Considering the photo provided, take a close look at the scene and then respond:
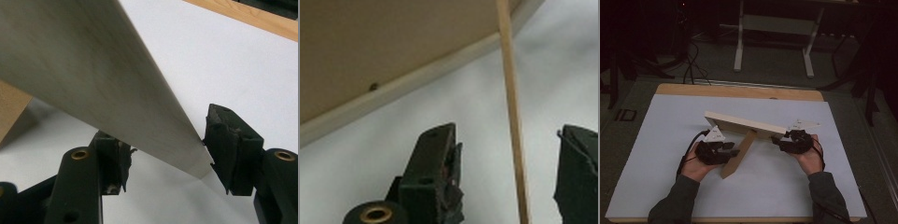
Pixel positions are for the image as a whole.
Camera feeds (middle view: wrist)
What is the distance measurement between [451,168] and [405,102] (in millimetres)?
150

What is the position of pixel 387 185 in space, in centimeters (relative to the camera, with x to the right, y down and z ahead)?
(-3.3, 4.0, 19.7)

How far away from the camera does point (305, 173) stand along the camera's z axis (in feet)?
0.653

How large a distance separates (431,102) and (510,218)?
9.2cm

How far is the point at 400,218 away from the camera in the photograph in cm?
7.0

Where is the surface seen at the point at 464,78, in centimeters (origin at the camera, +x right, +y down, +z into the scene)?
(1.2, -2.2, 25.8)

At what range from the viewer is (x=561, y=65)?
27.7 centimetres

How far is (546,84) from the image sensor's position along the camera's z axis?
0.262 metres

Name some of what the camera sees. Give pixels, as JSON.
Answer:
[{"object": "thin stand leg", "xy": [513, 136]}]

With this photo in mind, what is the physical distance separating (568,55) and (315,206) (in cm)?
21.0

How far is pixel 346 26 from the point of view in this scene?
0.147 m

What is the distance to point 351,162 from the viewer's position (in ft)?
0.675

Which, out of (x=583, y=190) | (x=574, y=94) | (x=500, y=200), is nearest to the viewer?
(x=583, y=190)

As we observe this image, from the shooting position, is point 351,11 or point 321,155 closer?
point 351,11

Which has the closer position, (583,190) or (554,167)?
(583,190)

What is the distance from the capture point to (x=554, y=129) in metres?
0.233

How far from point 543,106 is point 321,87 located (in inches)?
5.60

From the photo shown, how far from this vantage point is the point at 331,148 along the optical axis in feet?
0.693
